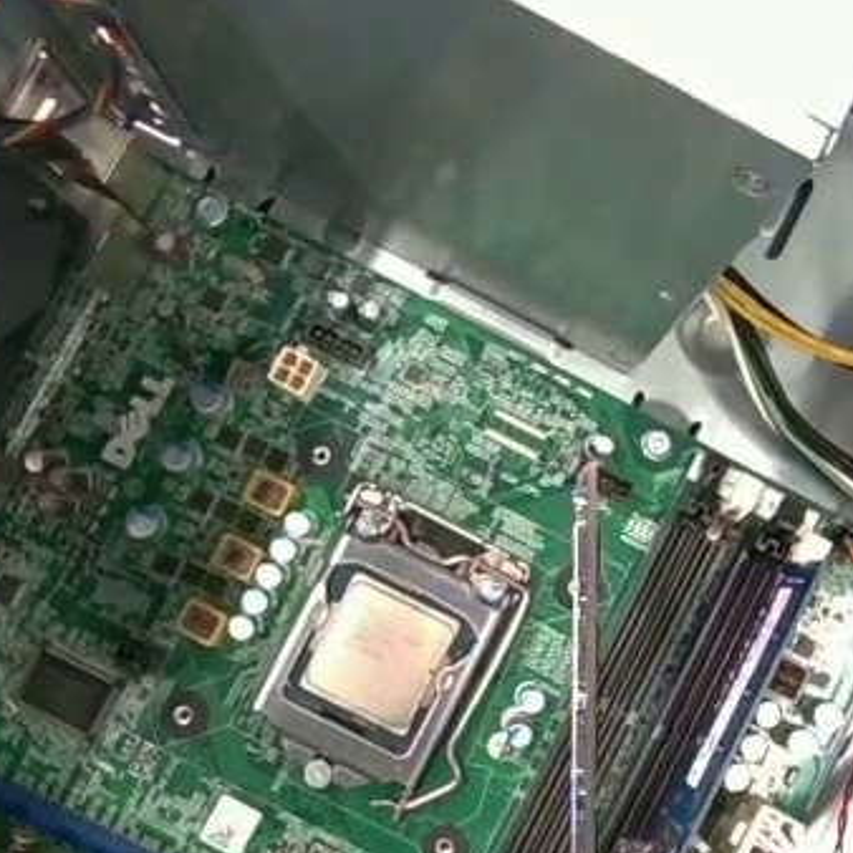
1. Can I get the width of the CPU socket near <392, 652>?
Maybe 0.050m.
